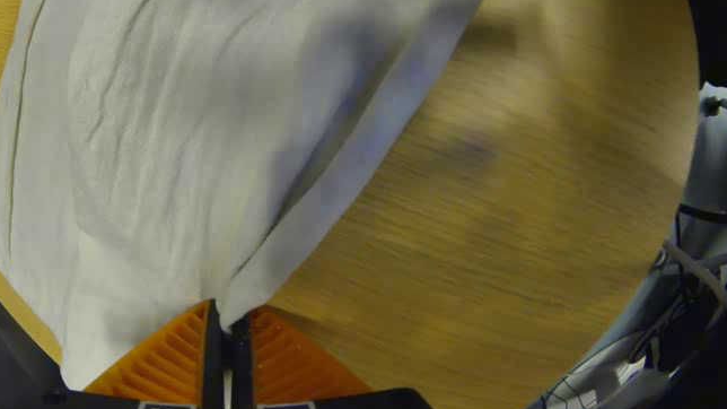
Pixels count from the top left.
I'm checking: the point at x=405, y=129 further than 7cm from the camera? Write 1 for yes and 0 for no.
1
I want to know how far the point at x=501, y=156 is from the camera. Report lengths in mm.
The depth is 114mm.
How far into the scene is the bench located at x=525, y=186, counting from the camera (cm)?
11.5cm from the camera.
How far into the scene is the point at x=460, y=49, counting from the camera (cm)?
Its depth is about 10.7cm.
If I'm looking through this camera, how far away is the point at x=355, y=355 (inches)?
I'd say 5.6in.
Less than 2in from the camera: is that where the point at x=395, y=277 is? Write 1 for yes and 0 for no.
0
